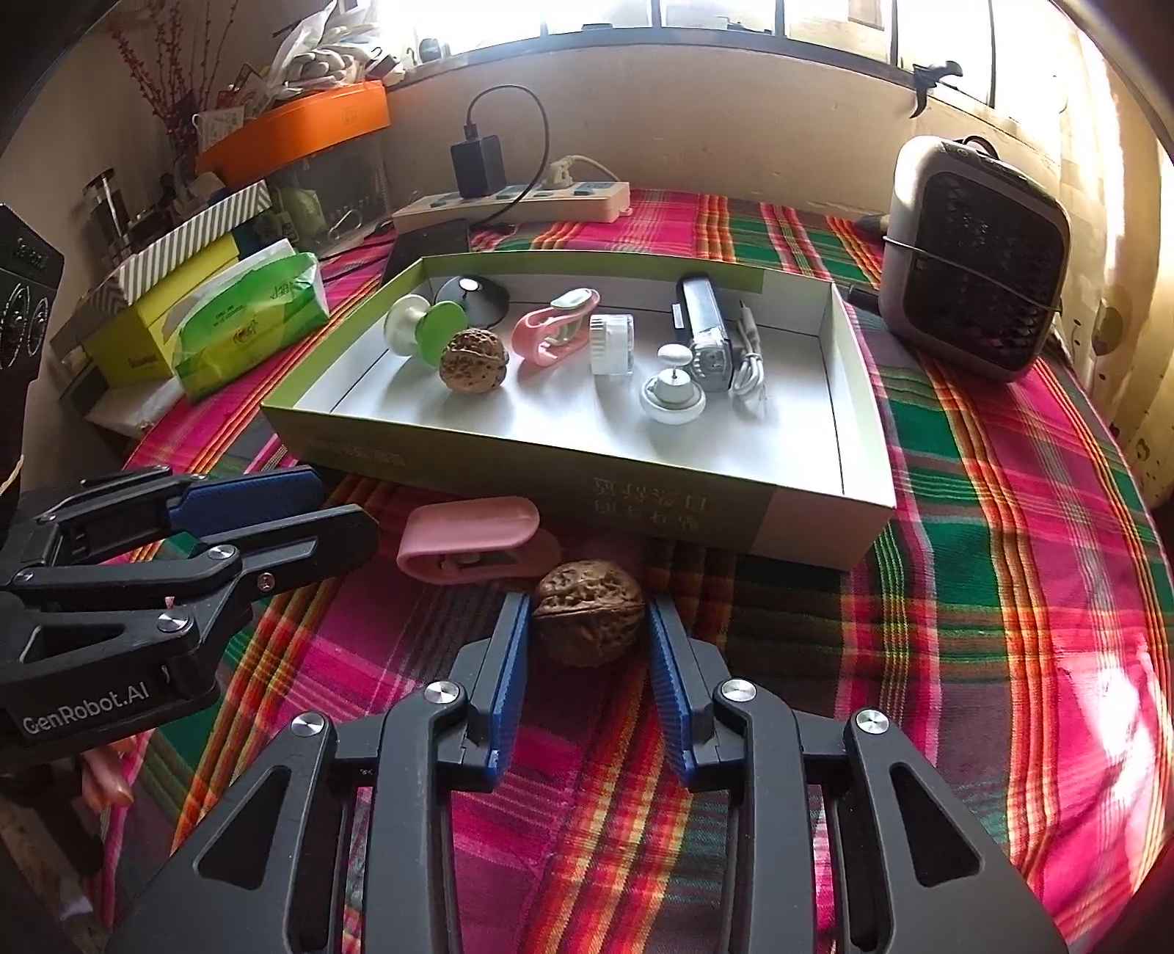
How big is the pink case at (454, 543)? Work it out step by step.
Physical span ≈ 4.6 cm
Opposite edges: (399, 548), (552, 535)
Apparent span = √((552 − 399)² + (548 − 535)²) = 154 px
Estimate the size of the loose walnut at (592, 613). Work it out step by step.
Physical span ≈ 2.9 cm
Opposite edges: (532, 613), (645, 613)
Apparent span = 645 − 532 = 113 px
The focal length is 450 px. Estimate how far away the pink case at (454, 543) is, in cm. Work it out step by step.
Distance from the camera = focal length × physical span / apparent span = 450 × 4.6 / 154 = 13.4 cm
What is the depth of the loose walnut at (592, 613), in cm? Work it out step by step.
Distance from the camera = focal length × physical span / apparent span = 450 × 2.9 / 113 = 11.5 cm
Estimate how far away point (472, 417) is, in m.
0.19
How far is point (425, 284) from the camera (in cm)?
25.2
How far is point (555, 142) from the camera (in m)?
0.44
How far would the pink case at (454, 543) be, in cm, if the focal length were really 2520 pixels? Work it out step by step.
Distance from the camera = focal length × physical span / apparent span = 2520 × 4.6 / 154 = 75.3 cm
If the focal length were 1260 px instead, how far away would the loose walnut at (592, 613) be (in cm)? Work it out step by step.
Distance from the camera = focal length × physical span / apparent span = 1260 × 2.9 / 113 = 32.3 cm
